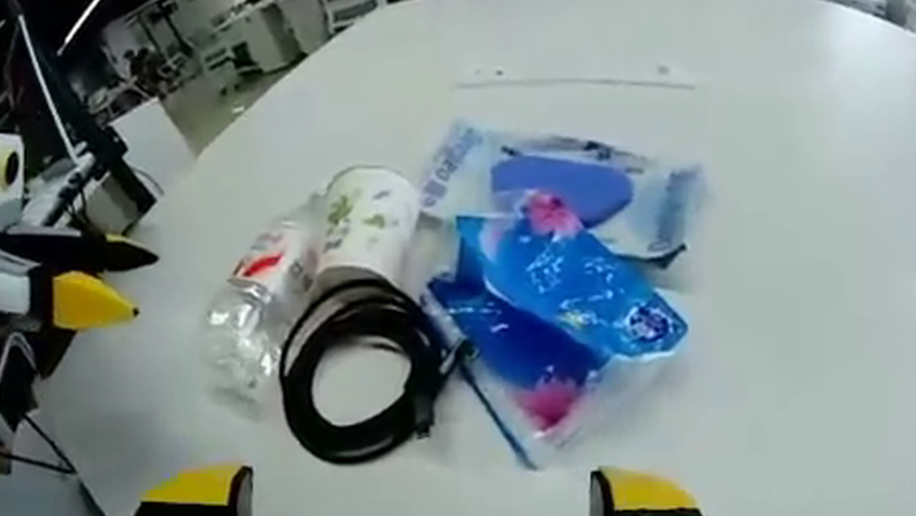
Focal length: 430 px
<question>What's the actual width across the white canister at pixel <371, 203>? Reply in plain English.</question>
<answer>Around 6.0 cm across.</answer>
